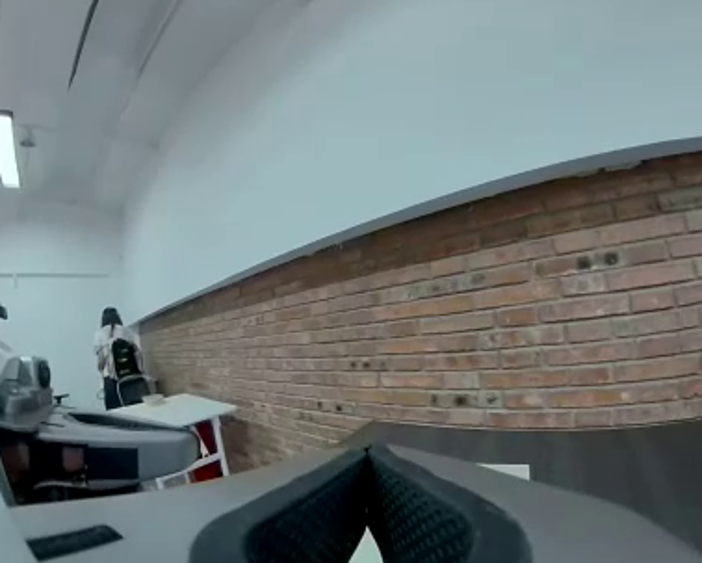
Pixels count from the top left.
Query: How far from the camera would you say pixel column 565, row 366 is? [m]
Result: 0.594 m, roughly.
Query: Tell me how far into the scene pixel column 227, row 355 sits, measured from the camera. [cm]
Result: About 165.9 cm.
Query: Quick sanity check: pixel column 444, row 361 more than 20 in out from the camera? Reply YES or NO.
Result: YES
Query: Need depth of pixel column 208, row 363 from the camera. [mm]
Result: About 1844 mm from the camera.
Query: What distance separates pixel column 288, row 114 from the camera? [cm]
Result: The depth is 112.4 cm.
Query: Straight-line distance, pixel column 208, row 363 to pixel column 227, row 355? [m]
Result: That's roughly 0.320 m.
